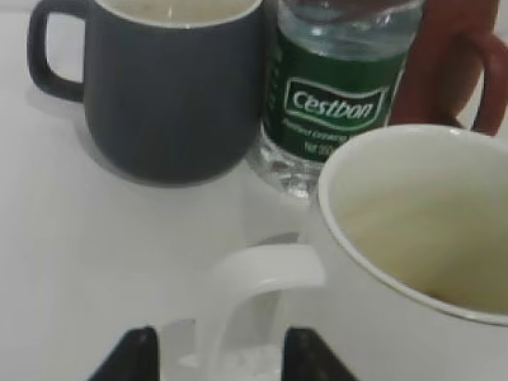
Tell me how much farther the gripper must advance to line up with the dark grey mug. Give it in m. Tell me briefly.
=> It's 0.166 m.
how far left-right is the dark grey mug relative to the hand
Give it in m. Tell me briefly.
=> Probably 0.019 m to the left.
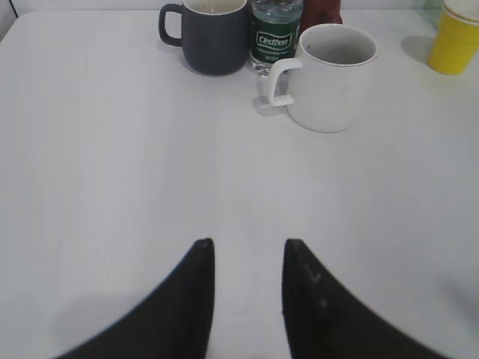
Tell me how much farther the gripper must advance to line up with the bottle located at <275, 19>. Give it in m. Tell me briefly.
=> It's 0.353 m.
how far left-right is the cup located at <331, 65> relative to the hand
Give it in m. Tell me briefly.
=> Probably 0.085 m to the right.
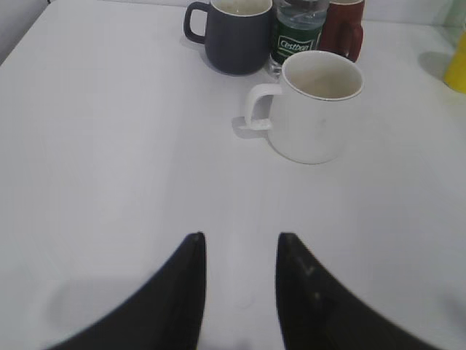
Tell me how much farther the gripper must advance to line up with the bottle located at <300, 18>. Give it in m. Tell me briefly.
=> It's 0.348 m.
how far left-right is the bottle located at <300, 18> relative to the hand
Give it in m. Tell me briefly.
=> Probably 0.073 m to the right.
